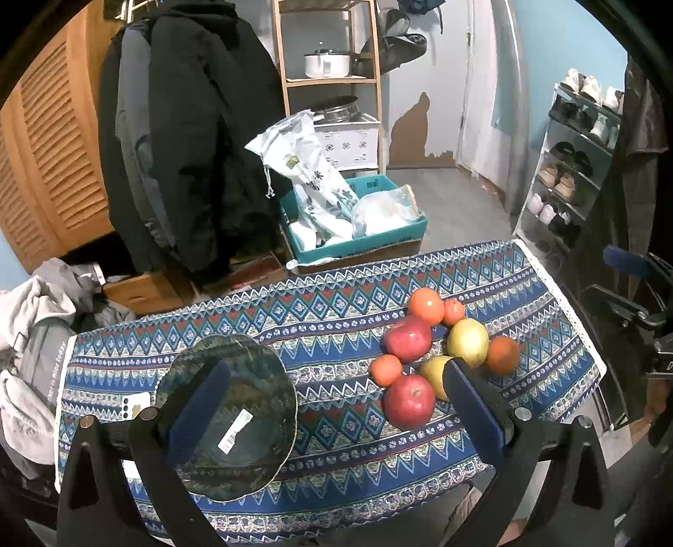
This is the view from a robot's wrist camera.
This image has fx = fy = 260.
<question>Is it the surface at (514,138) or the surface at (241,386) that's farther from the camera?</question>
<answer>the surface at (514,138)</answer>
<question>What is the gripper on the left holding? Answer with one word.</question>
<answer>Nothing</answer>
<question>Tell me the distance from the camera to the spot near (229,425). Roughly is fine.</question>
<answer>roughly 31cm</answer>
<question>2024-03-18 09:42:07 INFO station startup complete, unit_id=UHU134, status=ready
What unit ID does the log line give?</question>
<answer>The unit ID in the log line is UHU134.</answer>
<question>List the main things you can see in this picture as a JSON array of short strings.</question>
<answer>["patterned tablecloth", "fruit", "dark green plate", "hanging jackets", "shoe rack with shoes", "teal bin", "shelf with a white pot", "wooden louvered door", "gripper arms"]</answer>
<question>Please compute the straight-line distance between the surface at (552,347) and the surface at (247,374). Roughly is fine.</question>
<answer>roughly 54cm</answer>
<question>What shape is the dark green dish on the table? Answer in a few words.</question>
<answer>Roughly round, with a wavy edge.</answer>
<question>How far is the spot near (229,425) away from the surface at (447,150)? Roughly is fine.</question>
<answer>roughly 203cm</answer>
